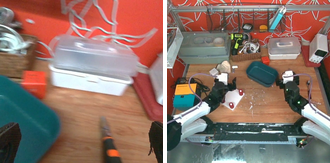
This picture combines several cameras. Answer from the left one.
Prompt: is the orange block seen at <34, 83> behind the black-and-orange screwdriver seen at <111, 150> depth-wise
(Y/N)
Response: Y

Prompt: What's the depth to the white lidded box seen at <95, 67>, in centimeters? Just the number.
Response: 41.1

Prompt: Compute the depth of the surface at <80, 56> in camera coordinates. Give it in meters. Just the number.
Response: 0.395

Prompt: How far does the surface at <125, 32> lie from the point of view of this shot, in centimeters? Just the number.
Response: 53.2

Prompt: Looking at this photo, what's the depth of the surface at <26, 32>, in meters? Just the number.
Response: 0.537

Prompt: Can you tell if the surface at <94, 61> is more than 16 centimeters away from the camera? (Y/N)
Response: Y

